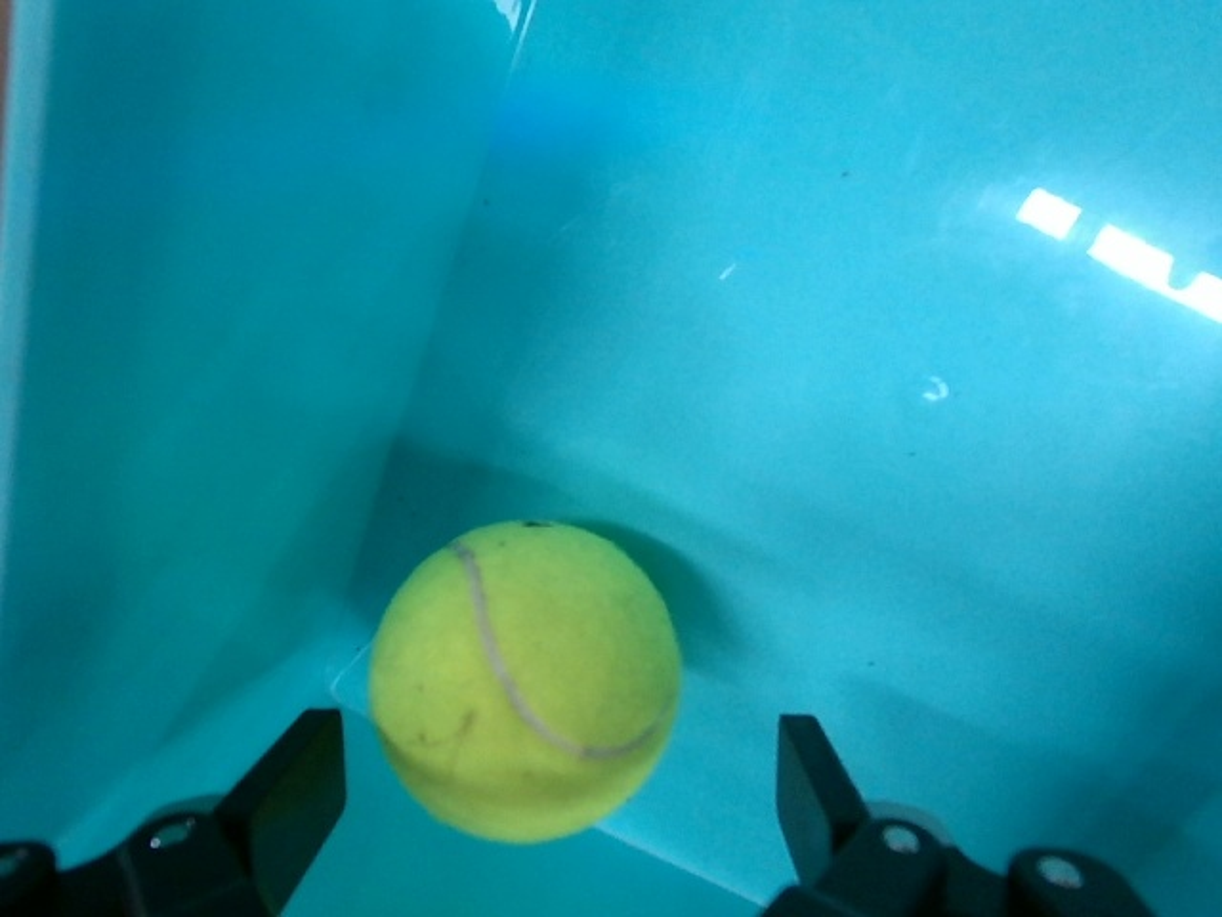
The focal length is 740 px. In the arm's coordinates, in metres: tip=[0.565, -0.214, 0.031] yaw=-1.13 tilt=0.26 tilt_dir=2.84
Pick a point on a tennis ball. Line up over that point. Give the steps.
Tennis ball: at (524, 669)
Where the gripper would land: (567, 730)
Gap right in the picture ≈ -0.003 m
Gap up in the picture ≈ 0.027 m
Picture right, in the arm's axes = (cos(yaw), sin(yaw)) = (cos(-1.13), sin(-1.13)) = (0.427, -0.904)
Picture up, in the arm's axes = (-sin(yaw), cos(yaw)) = (0.904, 0.427)
Move = gap right · picture right + gap up · picture up = -0.003 · (0.427, -0.904) + 0.027 · (0.904, 0.427) = (0.023, 0.014) m
New position = tip + move = (0.565, -0.214) + (0.023, 0.014) = (0.588, -0.200) m
Distance to move = √(0.023² + 0.014²) = 0.027 m
Lined up before the move (within 0.02 m)? 0.027 ≥ 0.02, so no
